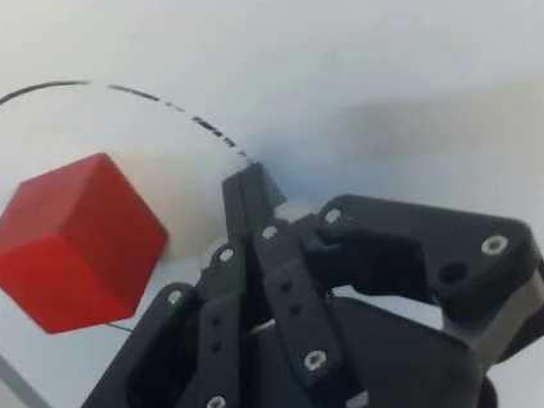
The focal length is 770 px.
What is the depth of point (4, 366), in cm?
47.5
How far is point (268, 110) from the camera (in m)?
0.270
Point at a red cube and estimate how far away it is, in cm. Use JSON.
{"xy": [75, 245], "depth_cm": 27.8}
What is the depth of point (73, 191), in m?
0.292
